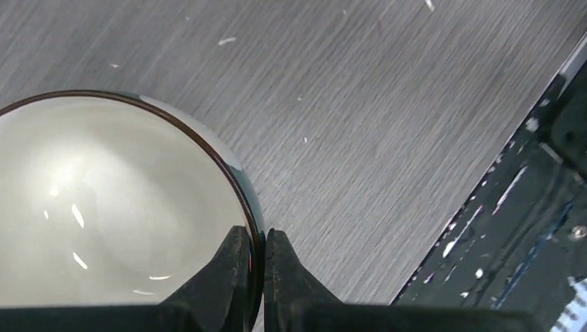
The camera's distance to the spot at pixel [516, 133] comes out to 284 mm.
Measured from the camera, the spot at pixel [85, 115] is 145 mm away.
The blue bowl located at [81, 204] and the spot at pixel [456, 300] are 232 mm apart.
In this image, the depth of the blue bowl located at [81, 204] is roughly 160 mm.
